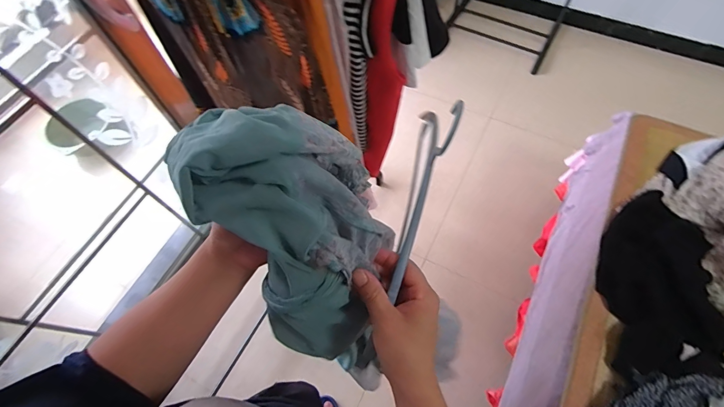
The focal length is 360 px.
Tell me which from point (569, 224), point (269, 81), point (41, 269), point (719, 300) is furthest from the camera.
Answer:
point (41, 269)

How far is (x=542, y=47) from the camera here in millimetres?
1880

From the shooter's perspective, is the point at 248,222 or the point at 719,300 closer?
the point at 248,222

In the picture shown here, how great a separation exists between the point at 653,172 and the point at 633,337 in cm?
44.8

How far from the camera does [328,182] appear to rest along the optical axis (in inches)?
11.51

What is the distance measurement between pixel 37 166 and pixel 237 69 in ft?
5.744

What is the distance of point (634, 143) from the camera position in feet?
3.338

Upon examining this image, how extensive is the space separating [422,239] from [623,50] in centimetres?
146.3

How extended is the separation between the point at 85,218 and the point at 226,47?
1594 mm

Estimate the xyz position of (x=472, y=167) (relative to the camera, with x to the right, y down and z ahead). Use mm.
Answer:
(492, -162, 1620)

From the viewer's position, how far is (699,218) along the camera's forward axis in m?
0.881

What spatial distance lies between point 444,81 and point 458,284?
101.6 cm

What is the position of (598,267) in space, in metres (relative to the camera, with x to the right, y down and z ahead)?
(0.576, 0.156, 0.888)

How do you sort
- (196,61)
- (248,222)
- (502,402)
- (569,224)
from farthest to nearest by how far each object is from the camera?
(569,224), (502,402), (196,61), (248,222)

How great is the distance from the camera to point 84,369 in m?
0.337

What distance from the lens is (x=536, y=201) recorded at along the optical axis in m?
1.557

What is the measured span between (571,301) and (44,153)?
2215 mm

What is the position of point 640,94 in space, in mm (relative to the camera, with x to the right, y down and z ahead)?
(1314, -515, 1719)

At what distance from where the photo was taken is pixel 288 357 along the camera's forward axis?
134.3 cm

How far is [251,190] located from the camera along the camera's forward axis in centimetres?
27.3

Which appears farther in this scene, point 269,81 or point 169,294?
point 269,81

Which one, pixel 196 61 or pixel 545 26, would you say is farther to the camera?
pixel 545 26

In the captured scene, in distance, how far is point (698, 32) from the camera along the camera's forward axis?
1.788 metres
